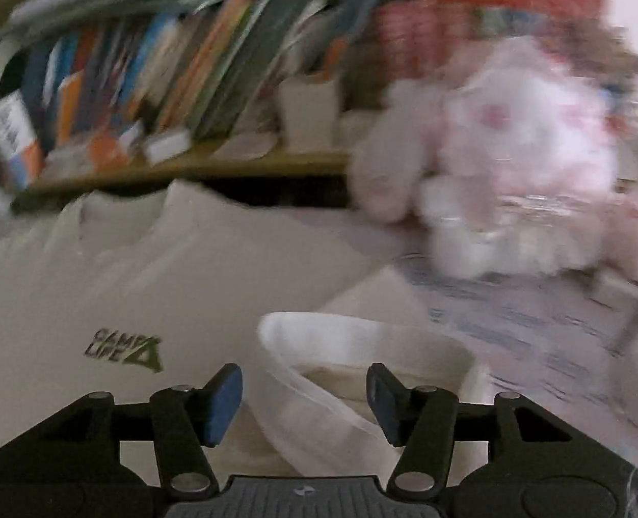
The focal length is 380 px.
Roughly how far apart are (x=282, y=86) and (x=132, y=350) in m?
0.26

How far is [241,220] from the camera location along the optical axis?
13.53 inches

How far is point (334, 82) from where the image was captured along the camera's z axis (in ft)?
1.07

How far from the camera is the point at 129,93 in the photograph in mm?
405

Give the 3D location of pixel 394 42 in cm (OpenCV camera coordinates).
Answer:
(7.2, -20.4, 31.4)

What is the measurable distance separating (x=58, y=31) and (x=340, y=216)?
0.45m

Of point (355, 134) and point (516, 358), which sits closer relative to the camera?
point (516, 358)

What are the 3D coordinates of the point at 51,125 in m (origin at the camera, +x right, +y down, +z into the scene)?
(-0.394, -0.208, 0.443)

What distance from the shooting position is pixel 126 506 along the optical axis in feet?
0.14

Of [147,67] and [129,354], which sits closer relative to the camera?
[129,354]

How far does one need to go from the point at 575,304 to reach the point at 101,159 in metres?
0.52

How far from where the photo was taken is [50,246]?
36.8 centimetres

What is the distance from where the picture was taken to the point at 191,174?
0.39m

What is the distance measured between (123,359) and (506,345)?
0.871 ft

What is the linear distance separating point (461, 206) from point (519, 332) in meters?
0.10

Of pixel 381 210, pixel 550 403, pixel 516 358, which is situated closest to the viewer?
pixel 550 403

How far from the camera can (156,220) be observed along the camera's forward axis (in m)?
0.35

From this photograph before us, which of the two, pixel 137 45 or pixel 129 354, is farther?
pixel 137 45

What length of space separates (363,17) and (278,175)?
18.4 cm

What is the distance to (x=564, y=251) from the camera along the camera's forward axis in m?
0.23

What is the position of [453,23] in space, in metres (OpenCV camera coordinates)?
(0.129, -0.226, 0.298)

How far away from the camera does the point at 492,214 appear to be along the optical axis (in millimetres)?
235

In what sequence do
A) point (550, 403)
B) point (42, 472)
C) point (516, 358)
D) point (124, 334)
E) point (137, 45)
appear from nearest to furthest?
point (42, 472) < point (550, 403) < point (516, 358) < point (124, 334) < point (137, 45)
